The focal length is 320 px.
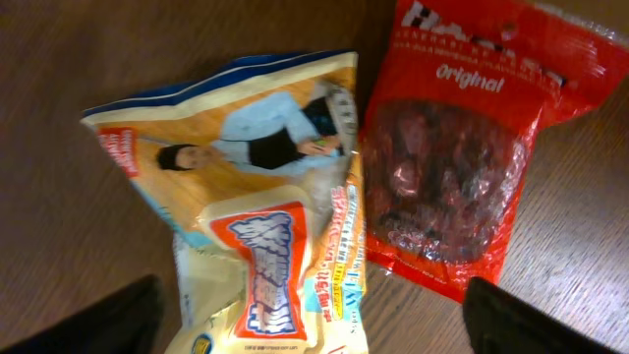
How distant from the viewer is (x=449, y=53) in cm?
15.3

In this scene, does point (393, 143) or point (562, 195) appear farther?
point (562, 195)

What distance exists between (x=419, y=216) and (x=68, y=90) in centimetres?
23.8

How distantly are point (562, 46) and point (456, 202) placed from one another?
0.08 m

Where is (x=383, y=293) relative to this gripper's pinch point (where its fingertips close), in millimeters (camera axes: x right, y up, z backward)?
(46, -40, -107)

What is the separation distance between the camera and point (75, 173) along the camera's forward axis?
0.21 meters

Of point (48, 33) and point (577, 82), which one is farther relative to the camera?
point (48, 33)

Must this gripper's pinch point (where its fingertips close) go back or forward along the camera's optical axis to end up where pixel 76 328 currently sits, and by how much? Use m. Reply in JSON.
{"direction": "back", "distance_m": 0.032}

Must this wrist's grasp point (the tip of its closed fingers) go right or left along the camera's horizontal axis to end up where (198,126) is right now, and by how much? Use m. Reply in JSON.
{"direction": "left", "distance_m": 0.058}

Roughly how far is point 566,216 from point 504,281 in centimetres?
5.7

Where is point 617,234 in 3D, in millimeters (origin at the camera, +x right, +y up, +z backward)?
(190, -37, -197)

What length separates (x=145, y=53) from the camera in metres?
0.21

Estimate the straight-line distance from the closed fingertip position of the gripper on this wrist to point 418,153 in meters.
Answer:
0.09

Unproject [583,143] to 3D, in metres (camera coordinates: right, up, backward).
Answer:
(0.172, 0.021, -0.199)

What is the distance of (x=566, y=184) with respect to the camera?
199mm

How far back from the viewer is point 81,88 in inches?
8.41

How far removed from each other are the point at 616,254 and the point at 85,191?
343 millimetres

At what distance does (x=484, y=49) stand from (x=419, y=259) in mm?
107

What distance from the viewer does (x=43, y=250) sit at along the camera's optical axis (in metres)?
0.21

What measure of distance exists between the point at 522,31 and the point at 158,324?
0.613 feet

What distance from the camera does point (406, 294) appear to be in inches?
7.92

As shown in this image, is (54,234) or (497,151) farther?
(54,234)

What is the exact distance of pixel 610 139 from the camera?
198 mm

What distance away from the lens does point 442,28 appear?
0.501 feet

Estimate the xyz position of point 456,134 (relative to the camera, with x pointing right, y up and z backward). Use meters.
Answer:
(0.069, 0.020, -0.152)
